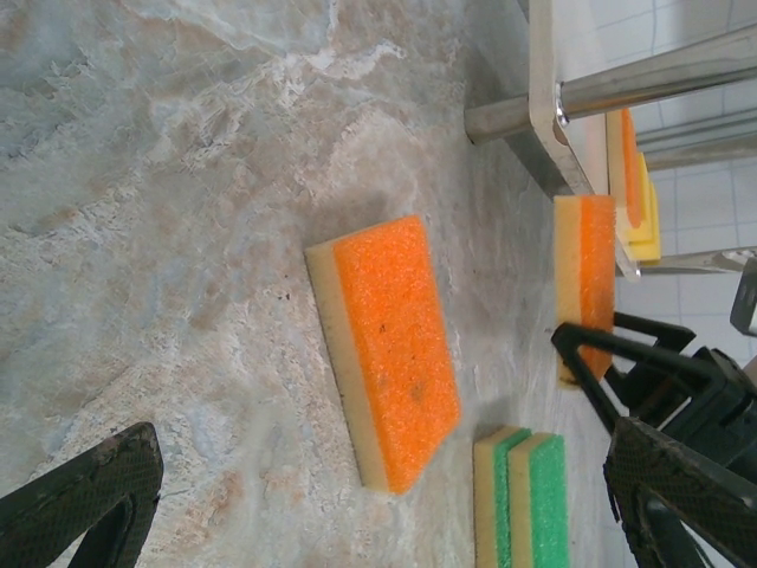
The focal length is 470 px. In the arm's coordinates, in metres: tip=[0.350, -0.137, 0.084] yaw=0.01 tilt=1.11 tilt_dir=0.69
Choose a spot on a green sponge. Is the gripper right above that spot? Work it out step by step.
Green sponge: at (537, 460)
Where the gripper would land: (166, 415)
Gap right in the picture ≈ 0.239 m
Gap up in the picture ≈ -0.058 m
Picture right, in the arm's axes = (cos(yaw), sin(yaw)) = (cos(0.01), sin(0.01)) = (1.000, 0.010)
Picture up, in the arm's axes = (-sin(yaw), cos(yaw)) = (-0.010, 1.000)
Move = gap right * picture right + gap up * picture up = 0.239 * (1.000, 0.010) + (-0.058) * (-0.010, 1.000) = (0.240, -0.056) m
Target = tip + move = (0.350, -0.137) + (0.240, -0.056) = (0.590, -0.193) m
Distance to move = sqrt(0.240^2 + (-0.056)^2) = 0.246 m
Lined up (within 0.02 m)? 0.246 >= 0.02, so no
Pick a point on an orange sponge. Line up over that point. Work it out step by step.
Orange sponge: at (584, 218)
Where the gripper would land: (166, 415)
Gap right in the picture ≈ 0.191 m
Gap up in the picture ≈ 0.088 m
Picture right, in the arm's axes = (cos(yaw), sin(yaw)) = (cos(0.01), sin(0.01)) = (1.000, 0.010)
Picture up, in the arm's axes = (-sin(yaw), cos(yaw)) = (-0.010, 1.000)
Move = gap right * picture right + gap up * picture up = 0.191 * (1.000, 0.010) + 0.088 * (-0.010, 1.000) = (0.190, 0.090) m
Target = tip + move = (0.350, -0.137) + (0.190, 0.090) = (0.540, -0.047) m
Distance to move = sqrt(0.190^2 + 0.090^2) = 0.210 m
Lined up before moving (within 0.02 m)? 0.210 >= 0.02, so no
